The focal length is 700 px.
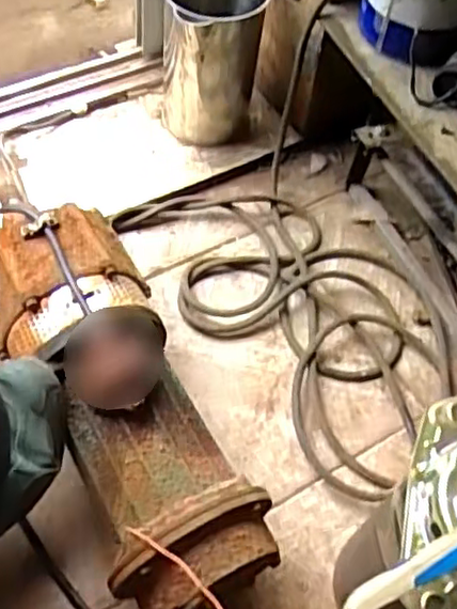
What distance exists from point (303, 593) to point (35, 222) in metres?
0.436

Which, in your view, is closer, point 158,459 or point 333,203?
point 158,459

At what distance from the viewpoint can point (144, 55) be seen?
40.87 inches

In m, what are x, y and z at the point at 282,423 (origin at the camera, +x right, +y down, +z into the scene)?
(0.057, 0.128, 0.763)

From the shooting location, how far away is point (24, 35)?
105.7 cm

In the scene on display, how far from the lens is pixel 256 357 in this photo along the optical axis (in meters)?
0.802

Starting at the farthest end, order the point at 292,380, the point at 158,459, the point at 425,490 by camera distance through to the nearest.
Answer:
1. the point at 292,380
2. the point at 158,459
3. the point at 425,490

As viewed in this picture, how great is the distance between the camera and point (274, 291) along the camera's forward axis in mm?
842

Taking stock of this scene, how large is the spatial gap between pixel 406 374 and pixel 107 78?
59.5 centimetres

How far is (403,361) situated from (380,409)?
69 millimetres

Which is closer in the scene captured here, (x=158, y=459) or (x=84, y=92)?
(x=158, y=459)

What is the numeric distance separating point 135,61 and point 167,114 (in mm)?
128

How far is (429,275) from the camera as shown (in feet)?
2.902

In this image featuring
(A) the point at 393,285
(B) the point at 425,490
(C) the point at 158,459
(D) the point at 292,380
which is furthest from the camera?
(A) the point at 393,285

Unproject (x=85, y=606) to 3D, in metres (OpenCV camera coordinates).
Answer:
(-0.130, 0.274, 0.641)

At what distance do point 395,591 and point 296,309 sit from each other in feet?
1.481

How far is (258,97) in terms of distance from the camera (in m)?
1.003

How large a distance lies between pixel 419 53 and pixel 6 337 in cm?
51.7

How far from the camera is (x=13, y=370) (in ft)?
1.972

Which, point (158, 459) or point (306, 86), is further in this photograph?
point (306, 86)

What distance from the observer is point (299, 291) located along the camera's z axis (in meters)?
0.843

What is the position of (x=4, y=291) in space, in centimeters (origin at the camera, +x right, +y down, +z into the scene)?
(-21.4, -1.3, 65.7)

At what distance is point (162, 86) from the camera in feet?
3.286
